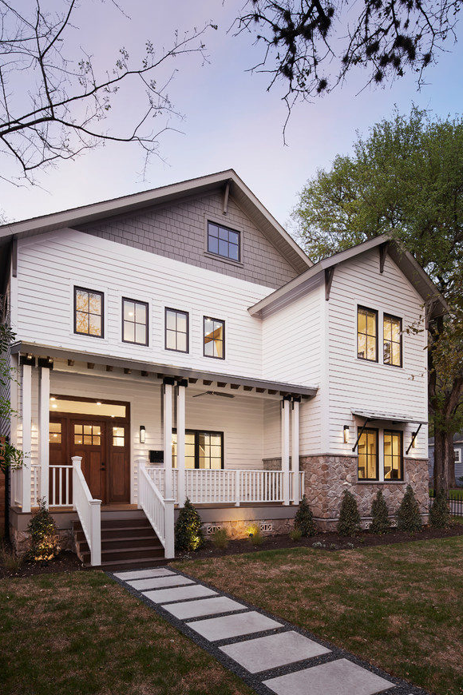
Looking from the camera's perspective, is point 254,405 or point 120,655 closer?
point 120,655

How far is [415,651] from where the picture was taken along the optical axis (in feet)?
16.1

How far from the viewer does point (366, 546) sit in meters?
10.5

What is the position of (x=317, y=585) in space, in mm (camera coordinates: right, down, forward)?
(1178, 3260, 7244)

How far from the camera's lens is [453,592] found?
7.04m

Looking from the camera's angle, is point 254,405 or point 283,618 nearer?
point 283,618

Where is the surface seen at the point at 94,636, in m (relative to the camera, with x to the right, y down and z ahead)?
(-1.32, 2.78, 5.08)

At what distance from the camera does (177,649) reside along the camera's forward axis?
4805mm

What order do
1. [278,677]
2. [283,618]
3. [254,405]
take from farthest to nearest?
[254,405] → [283,618] → [278,677]

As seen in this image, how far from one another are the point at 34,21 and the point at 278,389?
8.49m

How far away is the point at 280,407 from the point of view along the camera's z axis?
543 inches

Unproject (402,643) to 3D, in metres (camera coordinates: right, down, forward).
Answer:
(1.65, 2.85, 5.10)

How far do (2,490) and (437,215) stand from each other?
1376cm

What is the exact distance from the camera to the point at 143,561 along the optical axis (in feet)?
28.4

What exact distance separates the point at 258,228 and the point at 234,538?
27.9ft

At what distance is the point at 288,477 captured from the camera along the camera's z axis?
476 inches

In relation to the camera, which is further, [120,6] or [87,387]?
[87,387]

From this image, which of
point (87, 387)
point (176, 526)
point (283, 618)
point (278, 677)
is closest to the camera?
point (278, 677)

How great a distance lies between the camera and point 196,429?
13.3 metres

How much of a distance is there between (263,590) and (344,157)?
673 inches

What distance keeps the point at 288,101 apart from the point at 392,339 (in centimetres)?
1073

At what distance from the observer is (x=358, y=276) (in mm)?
13427

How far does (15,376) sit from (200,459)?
5064mm
